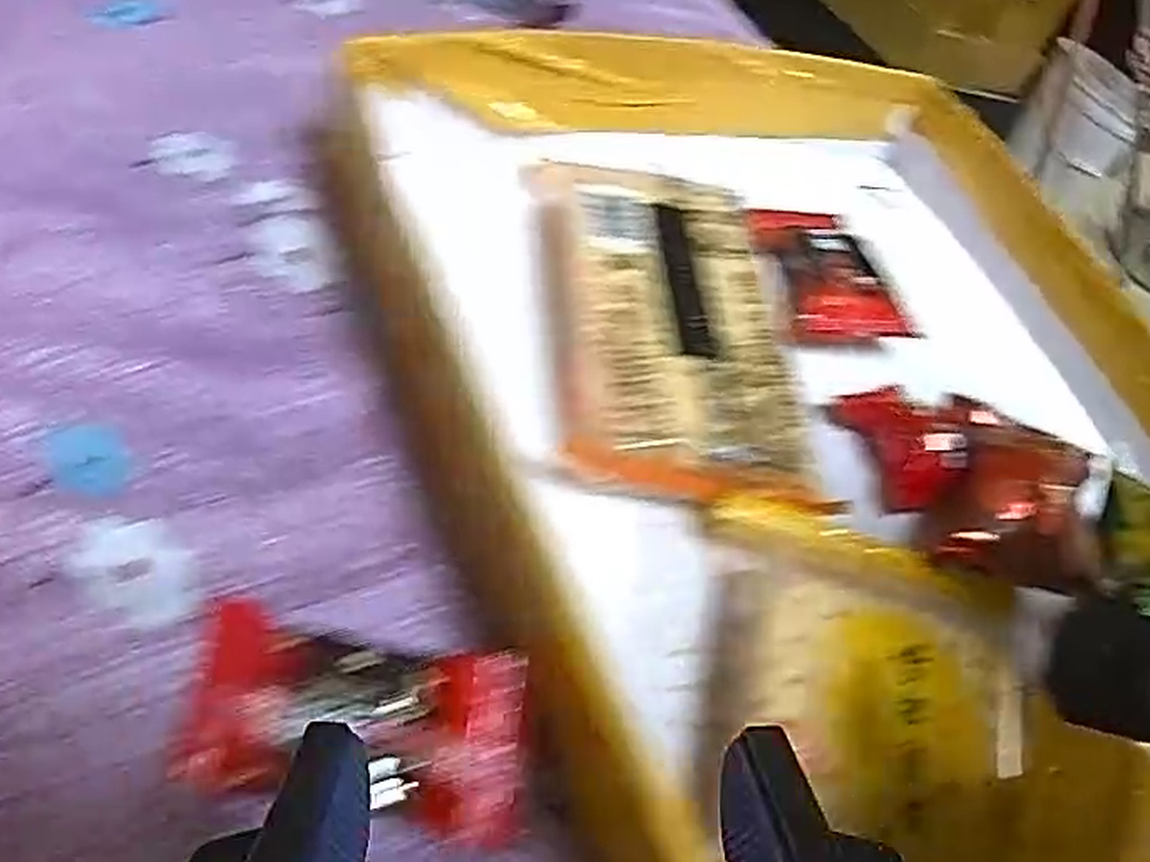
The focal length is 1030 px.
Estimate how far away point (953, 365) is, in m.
0.311
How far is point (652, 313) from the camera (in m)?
0.254
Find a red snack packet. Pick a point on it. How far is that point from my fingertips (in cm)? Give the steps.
Where the fingertips would meet: pixel (539, 750), depth ~ 13.1 cm
Red snack packet: pixel (441, 720), depth ~ 18.2 cm
Forward = object depth - fingertip depth = 18.2 - 13.1 = 5.1 cm
Right of the fingertips ~ -1.8 cm
Down from the fingertips ~ 0.8 cm
Straight-line distance = sqrt(forward**2 + right**2 + down**2) = sqrt(5.1**2 + (-1.8)**2 + 0.8**2) = 5.5 cm
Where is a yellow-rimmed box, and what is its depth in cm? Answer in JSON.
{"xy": [1073, 842], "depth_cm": 17.2}
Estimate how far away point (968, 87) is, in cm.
204.4
